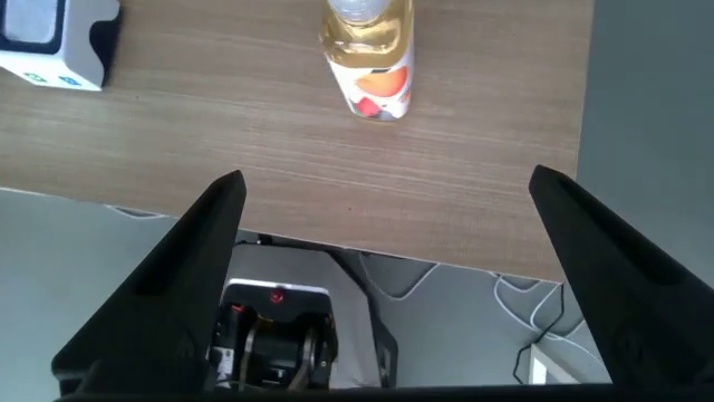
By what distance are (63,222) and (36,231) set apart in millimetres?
109

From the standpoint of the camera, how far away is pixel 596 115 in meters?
1.06

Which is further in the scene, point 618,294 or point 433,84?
point 433,84

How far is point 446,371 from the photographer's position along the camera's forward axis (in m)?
1.04

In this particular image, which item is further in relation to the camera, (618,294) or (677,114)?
(677,114)

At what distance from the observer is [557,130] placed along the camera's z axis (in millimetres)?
355

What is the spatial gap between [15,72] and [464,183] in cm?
51.1

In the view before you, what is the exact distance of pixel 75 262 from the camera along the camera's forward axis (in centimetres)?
121.8

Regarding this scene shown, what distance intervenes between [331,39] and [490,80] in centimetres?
20.0

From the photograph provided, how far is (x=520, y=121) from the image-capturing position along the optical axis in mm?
360

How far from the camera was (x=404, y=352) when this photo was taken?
106.7cm

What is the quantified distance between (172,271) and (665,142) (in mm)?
1316

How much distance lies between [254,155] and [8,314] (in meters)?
1.44

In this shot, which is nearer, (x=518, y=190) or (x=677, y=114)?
(x=518, y=190)

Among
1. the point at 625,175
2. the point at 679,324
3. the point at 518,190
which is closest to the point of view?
the point at 679,324

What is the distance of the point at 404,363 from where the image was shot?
1.06 m

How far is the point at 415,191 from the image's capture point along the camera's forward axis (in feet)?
1.20

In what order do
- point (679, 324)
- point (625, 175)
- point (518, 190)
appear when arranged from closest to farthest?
point (679, 324) → point (518, 190) → point (625, 175)

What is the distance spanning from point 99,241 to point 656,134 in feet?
5.75

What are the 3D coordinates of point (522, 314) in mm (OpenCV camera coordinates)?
(467, 327, 1030)

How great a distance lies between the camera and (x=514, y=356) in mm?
1020

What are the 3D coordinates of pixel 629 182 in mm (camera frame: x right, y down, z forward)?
(753, -46, 1004)

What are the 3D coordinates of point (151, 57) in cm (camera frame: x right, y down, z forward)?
(-24.2, -16.5, 42.2)
